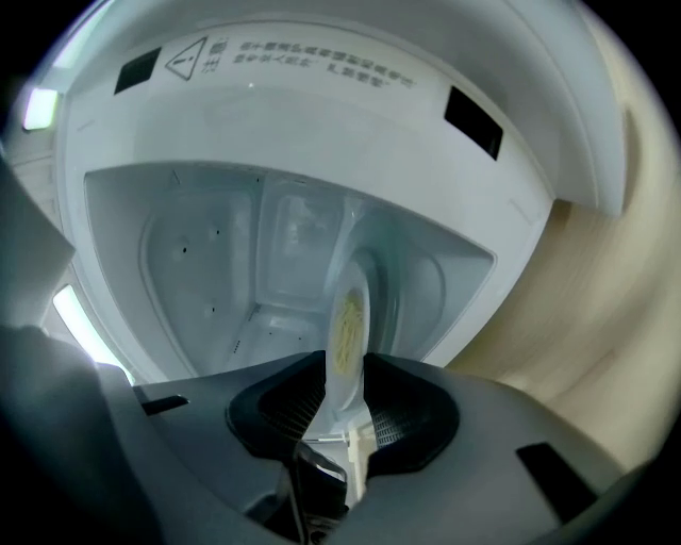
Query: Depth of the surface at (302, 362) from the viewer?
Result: Roughly 82 millimeters.
